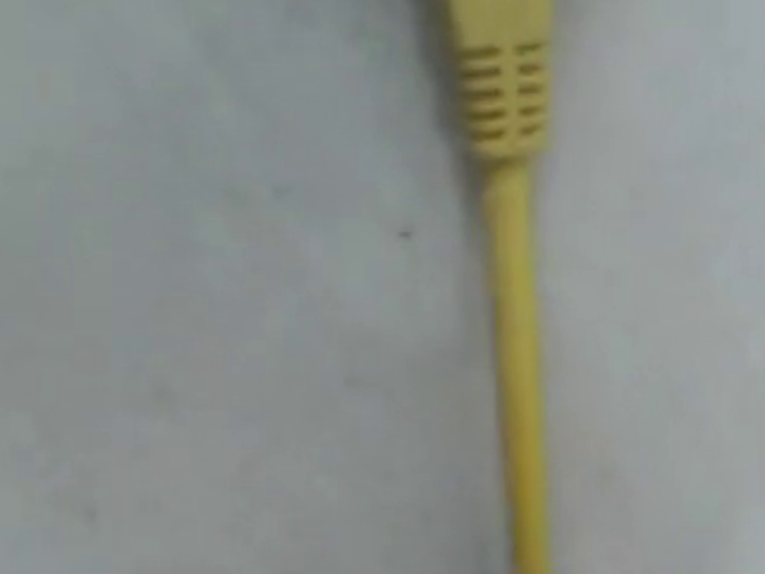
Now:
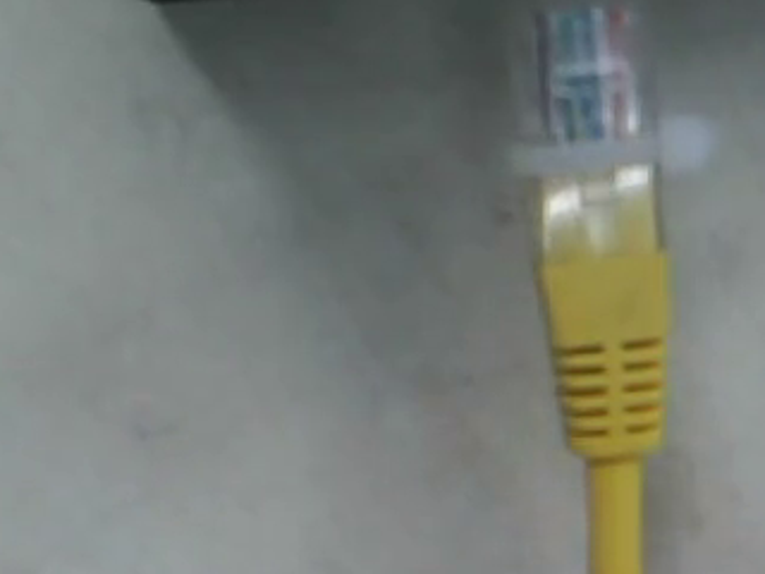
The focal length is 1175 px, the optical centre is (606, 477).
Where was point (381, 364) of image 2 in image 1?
[199, 181]
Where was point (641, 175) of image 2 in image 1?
out of view
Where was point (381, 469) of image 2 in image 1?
[210, 291]
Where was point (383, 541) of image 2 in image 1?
[219, 365]
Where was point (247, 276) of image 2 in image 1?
[47, 90]
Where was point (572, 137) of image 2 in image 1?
out of view
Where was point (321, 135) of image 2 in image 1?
out of view
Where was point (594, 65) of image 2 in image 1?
out of view
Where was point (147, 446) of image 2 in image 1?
out of view
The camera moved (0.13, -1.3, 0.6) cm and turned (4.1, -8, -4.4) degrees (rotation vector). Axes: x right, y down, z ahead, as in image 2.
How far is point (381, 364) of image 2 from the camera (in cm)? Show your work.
Same point in image 1: (199, 181)
Lens distortion: small
With the camera's turn undone = (199, 181) rotated by (-4.1, 8, 4.4) degrees = (399, 255)
Shift in y = 255 - 364 = -109 px
Pixels from centre = 255 - 477 = -222 px
Depth = (focal length * move down - pixels from centre * move ahead) / shift = (1175 * (-1.3) - (-222) * 0.6) / (-109) = (-1527.5 - (-133.2)) / (-109) = -1394.3 / (-109) = 12.8 cm
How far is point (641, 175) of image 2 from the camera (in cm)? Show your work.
Same point in image 1: out of view, so can't triangulate
Estimated depth ~ 10.2 cm
